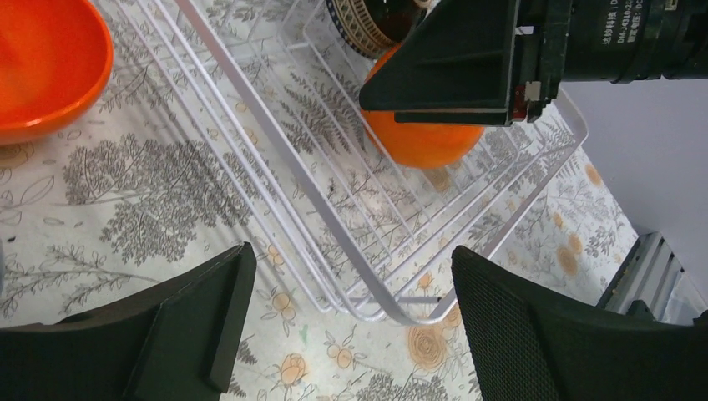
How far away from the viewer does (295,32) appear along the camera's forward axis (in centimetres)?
35.3

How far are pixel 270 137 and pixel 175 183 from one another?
0.116m

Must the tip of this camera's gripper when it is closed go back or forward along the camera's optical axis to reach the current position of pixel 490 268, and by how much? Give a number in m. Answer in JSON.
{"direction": "back", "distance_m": 0.038}

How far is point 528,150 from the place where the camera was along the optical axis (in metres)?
0.500

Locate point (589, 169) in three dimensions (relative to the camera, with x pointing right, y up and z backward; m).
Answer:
(0.384, 0.058, -0.584)

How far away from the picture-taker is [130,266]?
0.684ft

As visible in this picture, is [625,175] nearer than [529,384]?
No

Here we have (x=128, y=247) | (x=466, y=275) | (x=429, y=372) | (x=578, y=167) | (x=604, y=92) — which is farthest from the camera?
(x=604, y=92)

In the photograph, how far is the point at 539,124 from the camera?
21.74 inches

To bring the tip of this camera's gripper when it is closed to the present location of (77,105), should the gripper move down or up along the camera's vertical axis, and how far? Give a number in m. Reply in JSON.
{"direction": "up", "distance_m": 0.067}

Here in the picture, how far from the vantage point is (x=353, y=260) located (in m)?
0.158

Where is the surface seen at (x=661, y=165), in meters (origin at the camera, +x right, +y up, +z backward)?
(0.508, 0.064, -0.590)

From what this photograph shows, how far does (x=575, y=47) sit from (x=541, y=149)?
1.248 ft

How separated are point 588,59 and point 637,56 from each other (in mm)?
20

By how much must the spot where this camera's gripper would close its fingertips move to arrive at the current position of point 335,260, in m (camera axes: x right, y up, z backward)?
(-0.014, -0.025, -0.130)

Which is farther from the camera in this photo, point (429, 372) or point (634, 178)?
point (634, 178)

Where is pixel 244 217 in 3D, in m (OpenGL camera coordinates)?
(-0.079, -0.009, -0.255)

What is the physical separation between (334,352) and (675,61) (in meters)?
0.253

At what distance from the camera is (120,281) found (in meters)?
0.203

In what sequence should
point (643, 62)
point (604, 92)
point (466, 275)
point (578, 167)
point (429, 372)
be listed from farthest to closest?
point (604, 92) > point (578, 167) > point (429, 372) > point (643, 62) > point (466, 275)

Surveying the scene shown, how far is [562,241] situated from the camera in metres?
0.459

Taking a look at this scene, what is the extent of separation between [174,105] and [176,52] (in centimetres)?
4.7

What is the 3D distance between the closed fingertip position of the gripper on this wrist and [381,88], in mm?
93

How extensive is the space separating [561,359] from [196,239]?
0.716 feet

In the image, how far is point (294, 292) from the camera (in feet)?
0.831

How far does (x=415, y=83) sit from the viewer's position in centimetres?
18.5

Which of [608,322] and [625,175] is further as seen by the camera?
[625,175]
